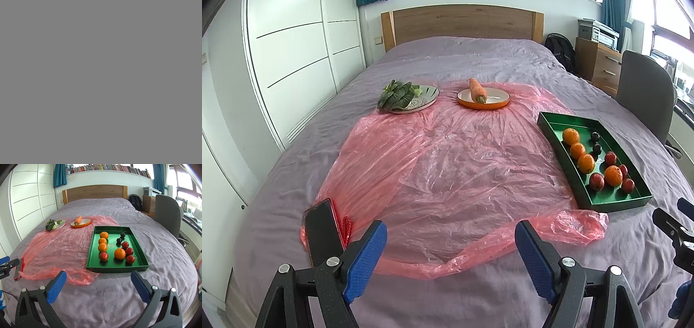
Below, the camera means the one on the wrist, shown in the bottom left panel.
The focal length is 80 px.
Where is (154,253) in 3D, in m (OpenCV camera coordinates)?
(0.262, 0.024, 0.297)

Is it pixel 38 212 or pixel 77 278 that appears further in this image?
pixel 38 212

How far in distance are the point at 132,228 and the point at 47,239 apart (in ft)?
1.936

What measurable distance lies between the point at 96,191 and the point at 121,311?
76.44 inches

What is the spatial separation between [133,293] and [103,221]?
496 millimetres

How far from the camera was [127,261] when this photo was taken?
0.274 meters

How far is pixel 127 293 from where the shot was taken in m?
0.186

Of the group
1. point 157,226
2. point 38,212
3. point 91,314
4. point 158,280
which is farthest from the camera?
point 38,212

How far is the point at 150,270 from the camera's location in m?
0.236

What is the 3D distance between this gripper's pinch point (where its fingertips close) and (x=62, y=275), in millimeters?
62

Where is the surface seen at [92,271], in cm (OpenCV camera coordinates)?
(-2.0, 7.5, 24.9)

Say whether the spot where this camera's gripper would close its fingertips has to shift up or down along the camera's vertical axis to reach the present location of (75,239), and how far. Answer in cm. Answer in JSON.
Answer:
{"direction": "up", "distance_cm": 8.7}

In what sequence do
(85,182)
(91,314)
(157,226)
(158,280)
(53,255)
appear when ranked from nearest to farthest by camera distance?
(91,314), (158,280), (53,255), (157,226), (85,182)

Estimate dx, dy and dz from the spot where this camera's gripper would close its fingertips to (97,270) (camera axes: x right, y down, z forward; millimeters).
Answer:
(-4, 34, 116)

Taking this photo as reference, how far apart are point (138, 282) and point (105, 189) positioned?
1902 millimetres

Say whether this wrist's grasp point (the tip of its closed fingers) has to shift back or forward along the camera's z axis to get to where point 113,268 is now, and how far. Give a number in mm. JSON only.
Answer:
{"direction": "forward", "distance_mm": 108}

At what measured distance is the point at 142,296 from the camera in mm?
64

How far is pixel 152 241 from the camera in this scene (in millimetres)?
357

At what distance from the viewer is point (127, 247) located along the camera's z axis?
1.082 ft

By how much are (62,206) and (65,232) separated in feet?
5.699

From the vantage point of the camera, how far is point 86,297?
19.0cm

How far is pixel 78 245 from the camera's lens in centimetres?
36.6

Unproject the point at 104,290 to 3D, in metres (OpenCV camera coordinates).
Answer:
(0.018, 0.122, 0.201)

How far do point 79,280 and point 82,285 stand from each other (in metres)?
0.020

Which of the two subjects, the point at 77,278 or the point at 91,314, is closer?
the point at 91,314

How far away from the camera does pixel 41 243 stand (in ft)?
1.325

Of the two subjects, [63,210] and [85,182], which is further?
[85,182]
